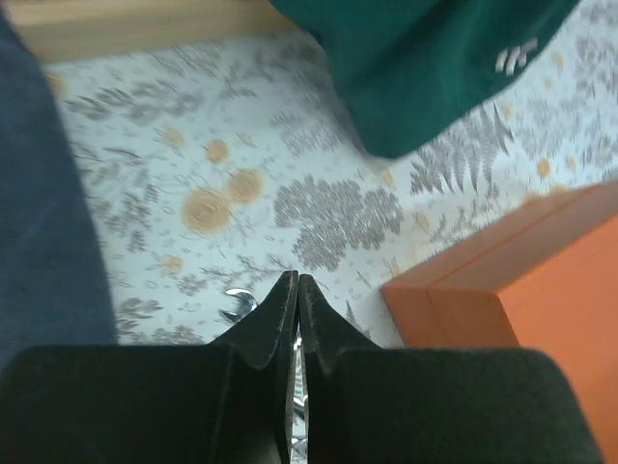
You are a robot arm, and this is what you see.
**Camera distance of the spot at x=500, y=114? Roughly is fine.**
43 centimeters

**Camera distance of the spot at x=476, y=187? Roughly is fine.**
41 centimeters

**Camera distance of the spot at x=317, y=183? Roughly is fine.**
36 centimeters

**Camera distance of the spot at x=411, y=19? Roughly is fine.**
27 centimeters

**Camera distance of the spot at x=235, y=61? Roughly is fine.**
35 centimeters

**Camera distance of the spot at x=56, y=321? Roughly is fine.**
27 centimeters

